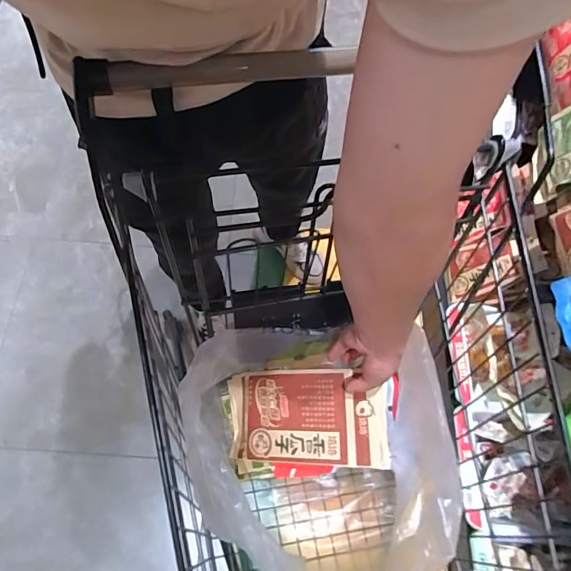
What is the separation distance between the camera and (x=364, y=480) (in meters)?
0.69

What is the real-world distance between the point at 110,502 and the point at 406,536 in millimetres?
745

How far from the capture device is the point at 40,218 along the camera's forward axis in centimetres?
129.7

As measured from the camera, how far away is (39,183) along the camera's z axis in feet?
4.37

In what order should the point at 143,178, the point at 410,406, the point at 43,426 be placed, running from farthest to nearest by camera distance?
the point at 43,426 → the point at 410,406 → the point at 143,178

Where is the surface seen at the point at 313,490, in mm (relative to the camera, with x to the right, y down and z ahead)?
(42, 334, 682)

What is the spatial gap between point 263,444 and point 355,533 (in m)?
0.22

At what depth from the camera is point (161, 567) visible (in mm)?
937

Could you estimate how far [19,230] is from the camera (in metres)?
1.27

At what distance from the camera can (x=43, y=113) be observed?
1.40 metres

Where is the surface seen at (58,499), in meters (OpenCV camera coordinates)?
(-0.560, 0.524, 0.972)

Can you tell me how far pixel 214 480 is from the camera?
0.48 meters

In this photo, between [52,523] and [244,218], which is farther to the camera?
[244,218]

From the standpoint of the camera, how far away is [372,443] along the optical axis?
55.7 cm

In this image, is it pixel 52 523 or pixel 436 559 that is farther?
pixel 52 523

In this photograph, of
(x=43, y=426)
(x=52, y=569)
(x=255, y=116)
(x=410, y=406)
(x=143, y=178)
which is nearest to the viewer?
(x=143, y=178)

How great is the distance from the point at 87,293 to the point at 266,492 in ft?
2.64

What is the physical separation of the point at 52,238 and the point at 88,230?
5.94 inches

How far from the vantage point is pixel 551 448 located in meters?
0.91

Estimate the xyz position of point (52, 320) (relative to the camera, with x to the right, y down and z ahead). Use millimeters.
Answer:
(-683, 101, 1145)

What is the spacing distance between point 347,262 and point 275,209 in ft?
2.23

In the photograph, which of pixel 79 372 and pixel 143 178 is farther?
pixel 79 372

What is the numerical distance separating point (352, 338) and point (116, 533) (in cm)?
82.9
